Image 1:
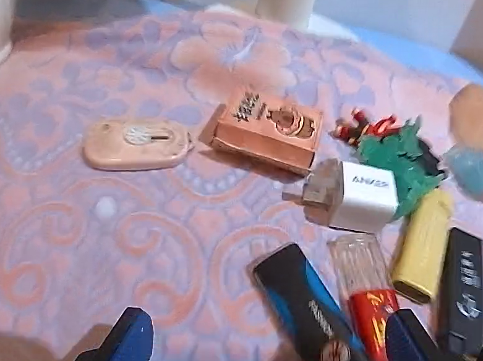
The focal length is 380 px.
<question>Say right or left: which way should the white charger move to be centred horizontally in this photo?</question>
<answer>left</answer>
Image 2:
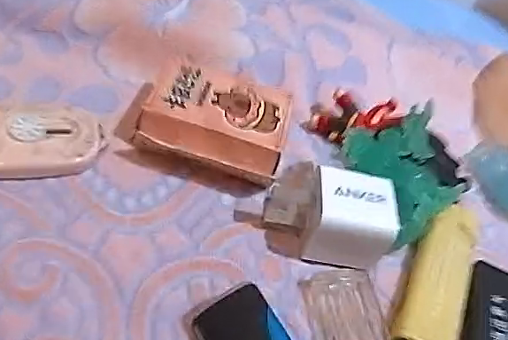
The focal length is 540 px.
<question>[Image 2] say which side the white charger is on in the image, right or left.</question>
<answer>right</answer>
